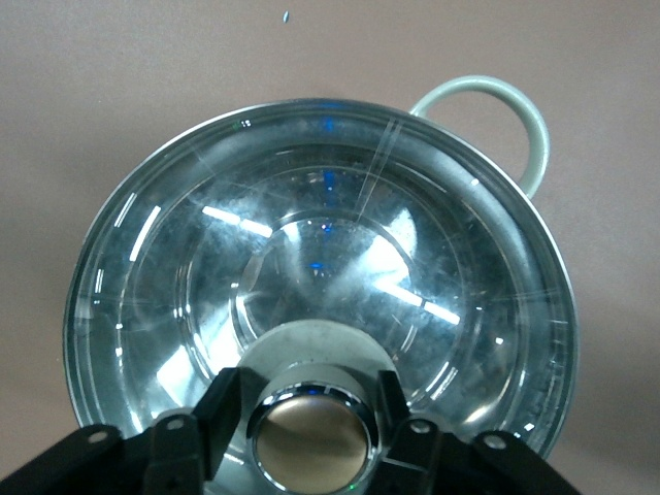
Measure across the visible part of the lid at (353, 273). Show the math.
Actual size: about 22.1 cm
Edge pixels: (79, 261), (568, 283)
Apparent size = sqrt((568 - 79)^2 + (283 - 261)^2) = 489 px
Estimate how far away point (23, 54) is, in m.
0.290
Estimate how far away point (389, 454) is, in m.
0.097
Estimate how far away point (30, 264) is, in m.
0.314
